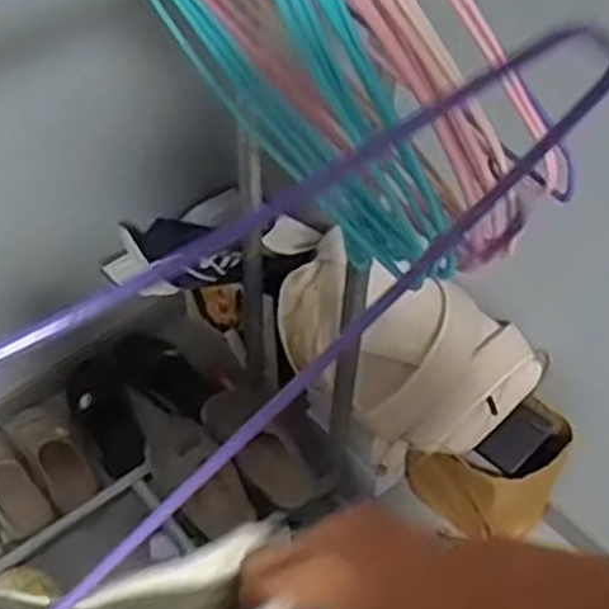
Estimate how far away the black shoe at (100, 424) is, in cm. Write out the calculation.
Edges: (78, 363), (133, 470)
Actual size across the line of sight ≈ 25.6 cm
Size in pixels = √((133 − 78)² + (470 − 363)²) = 120 px
Focal length ≈ 850 px
Distance = focal length × actual size / size in pixels = 850 × 25.6 / 120 = 181.3 cm
